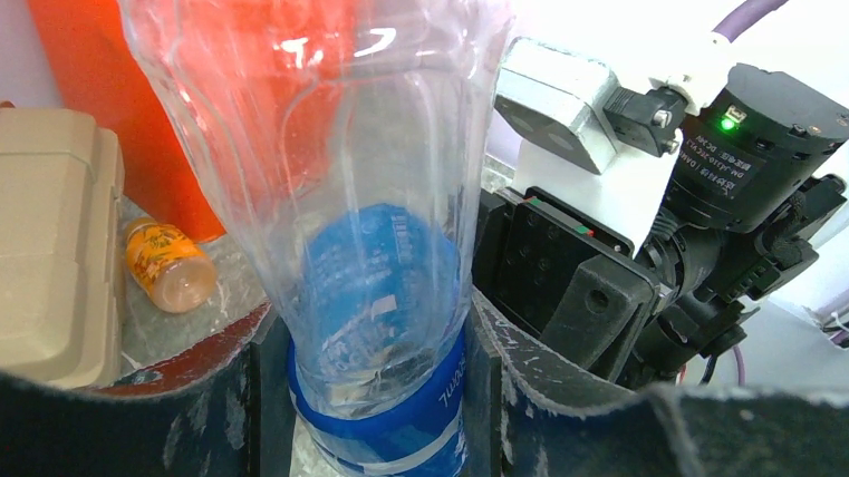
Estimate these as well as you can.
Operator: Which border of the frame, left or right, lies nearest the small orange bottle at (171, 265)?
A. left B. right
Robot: A
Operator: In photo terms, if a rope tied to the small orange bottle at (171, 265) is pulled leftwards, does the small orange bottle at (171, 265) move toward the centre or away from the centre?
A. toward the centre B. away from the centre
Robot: B
